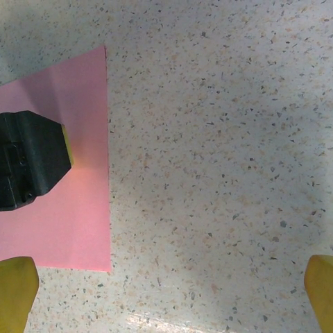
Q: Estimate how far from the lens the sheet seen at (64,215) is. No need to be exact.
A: 244 mm
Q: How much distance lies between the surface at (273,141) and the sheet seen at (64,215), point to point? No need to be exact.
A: 185 mm
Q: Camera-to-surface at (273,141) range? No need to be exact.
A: 171 mm
